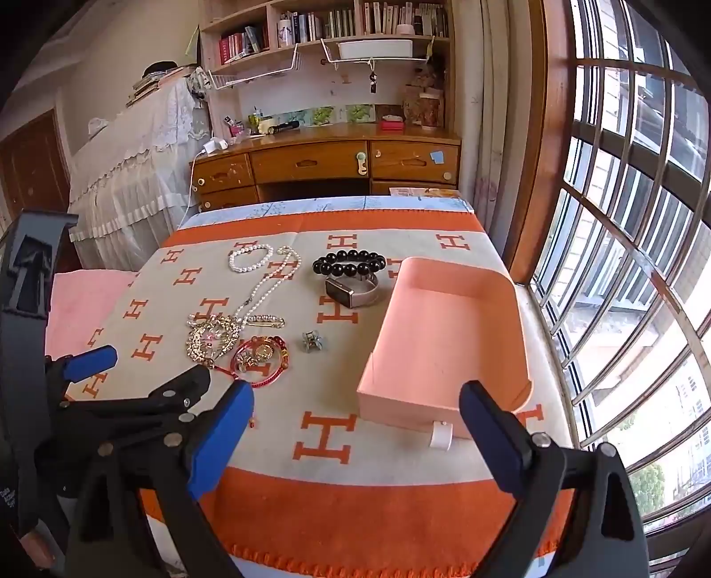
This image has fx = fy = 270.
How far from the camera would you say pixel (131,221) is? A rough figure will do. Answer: 107cm
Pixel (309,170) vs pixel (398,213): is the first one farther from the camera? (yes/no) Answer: yes
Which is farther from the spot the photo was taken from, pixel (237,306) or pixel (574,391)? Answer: pixel (574,391)
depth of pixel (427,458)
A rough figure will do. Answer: 18cm
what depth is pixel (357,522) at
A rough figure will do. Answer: 14cm
